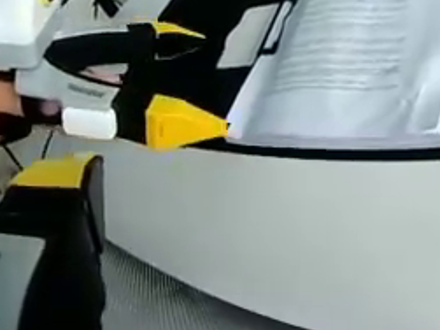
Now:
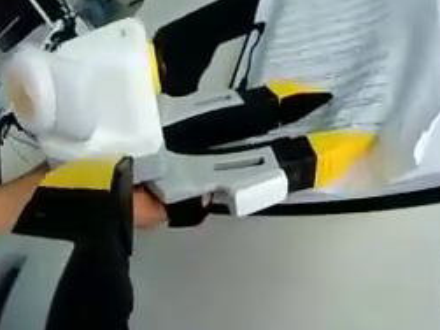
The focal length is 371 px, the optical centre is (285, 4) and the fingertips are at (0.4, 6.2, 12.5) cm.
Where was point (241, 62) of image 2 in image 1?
[273, 26]
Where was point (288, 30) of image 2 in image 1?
[317, 5]
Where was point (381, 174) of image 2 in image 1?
[394, 132]
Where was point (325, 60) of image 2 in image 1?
[350, 35]
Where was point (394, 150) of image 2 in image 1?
[408, 114]
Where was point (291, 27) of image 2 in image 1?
[320, 3]
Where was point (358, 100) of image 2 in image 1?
[377, 70]
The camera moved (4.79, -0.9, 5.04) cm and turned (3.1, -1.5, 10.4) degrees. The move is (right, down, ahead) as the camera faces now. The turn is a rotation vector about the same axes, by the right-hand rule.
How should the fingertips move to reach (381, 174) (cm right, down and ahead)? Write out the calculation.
Match in image 1: (394, 132)
Lens distortion: too large to triangulate
Depth by eye ≈ 19.5 cm
Right of the camera ≈ 5.6 cm
Down from the camera ≈ 9.9 cm
From the fingertips = (right, down, depth) − fingertips = (5.6, 9.9, 19.5) − (0.4, 6.2, 12.5) = (5.2, 3.7, 7.0) cm
Is that point where the fingertips would close? no
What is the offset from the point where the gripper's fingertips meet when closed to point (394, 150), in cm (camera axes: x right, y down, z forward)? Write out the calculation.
Match in image 1: (408, 114)
Lens distortion: large, but it mostly cancels out here
Corrected for the turn = (408, 114) rotated by (-3.1, 1.5, -10.4) degrees = (441, 112)
Disparity in x = 441 − 394 = 47 px
Pixels from centre = 441 − 285 = 156 px
Depth = (focal length × move right − pixels from centre × move ahead) / disparity = (371 × 4.79 − 156 × 5.04) / 47 = (1777.09 − 786.24) / 47 = 990.85 / 47 = 21.1 cm
Right of the camera ≈ 6.8 cm
Down from the camera ≈ 9.1 cm
From the fingertips = (right, down, depth) − fingertips = (6.8, 9.1, 21.1) − (0.4, 6.2, 12.5) = (6.4, 2.9, 8.6) cm
Is that point where the fingertips would close? no
